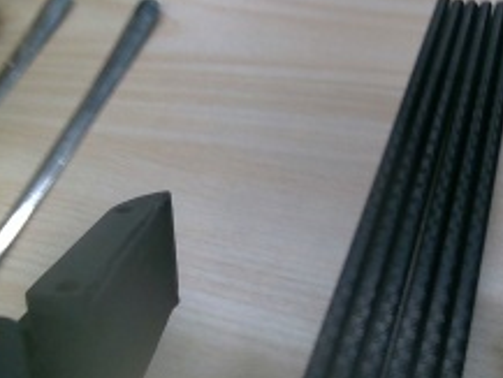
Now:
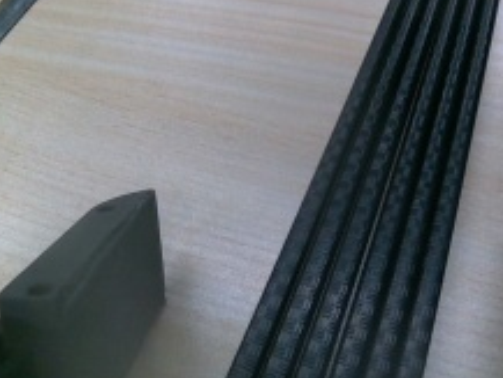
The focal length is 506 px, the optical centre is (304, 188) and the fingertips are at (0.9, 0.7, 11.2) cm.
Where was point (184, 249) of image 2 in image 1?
[255, 289]
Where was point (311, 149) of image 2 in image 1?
[355, 197]
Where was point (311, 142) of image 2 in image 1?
[355, 191]
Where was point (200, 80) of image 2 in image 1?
[257, 142]
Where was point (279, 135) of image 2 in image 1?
[327, 187]
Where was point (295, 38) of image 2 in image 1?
[336, 98]
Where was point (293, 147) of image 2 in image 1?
[339, 196]
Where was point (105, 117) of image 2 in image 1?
[182, 180]
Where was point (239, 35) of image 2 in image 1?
[288, 99]
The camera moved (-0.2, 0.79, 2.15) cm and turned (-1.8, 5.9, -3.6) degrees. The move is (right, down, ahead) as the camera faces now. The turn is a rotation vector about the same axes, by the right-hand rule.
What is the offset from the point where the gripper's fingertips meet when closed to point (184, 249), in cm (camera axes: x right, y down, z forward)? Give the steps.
In image 1: (255, 289)
Lens distortion: small
With the camera's turn undone = (255, 289) rotated by (1.8, -5.9, 3.6) degrees = (196, 269)
Disparity in y = 269 - 249 = 20 px
Pixels from centre = 269 - 188 = 81 px
Depth = (focal length × move down - pixels from centre × move ahead) / disparity = (506 × 0.79 - 81 × 2.15) / 20 = (399.74 - 174.15) / 20 = 225.59 / 20 = 11.3 cm
Right of the camera = (x - centre x) × depth / focal length = (184 - 304) × 11.3 / 506 = -2.7 cm
Down from the camera = (y - centre y) × depth / focal length = (249 - 188) × 11.3 / 506 = 1.4 cm
From the fingertips = (right, down, depth) - fingertips = (-2.7, 1.4, 11.3) - (0.9, 0.7, 11.2) = (-3.6, 0.7, 0.1) cm
Is that point where the fingertips would close? maybe
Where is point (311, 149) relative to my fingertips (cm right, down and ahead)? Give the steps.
In image 1: (355, 197)
Lens distortion: small
With the camera's turn undone = (355, 197) rotated by (1.8, -5.9, 3.6) degrees = (303, 183)
Disparity in y = 183 - 149 = 34 px
Pixels from centre = 183 - 188 = -5 px
Depth = (focal length × move down - pixels from centre × move ahead) / disparity = (506 × 0.79 - (-5) × 2.15) / 34 = (399.74 - (-10.75)) / 34 = 410.49 / 34 = 12.1 cm
Right of the camera = (x - centre x) × depth / focal length = (311 - 304) × 12.1 / 506 = 0.2 cm
Down from the camera = (y - centre y) × depth / focal length = (149 - 188) × 12.1 / 506 = -0.9 cm
From the fingertips = (right, down, depth) - fingertips = (0.2, -0.9, 12.1) - (0.9, 0.7, 11.2) = (-0.7, -1.6, 0.9) cm
Is that point where the fingertips would close? maybe
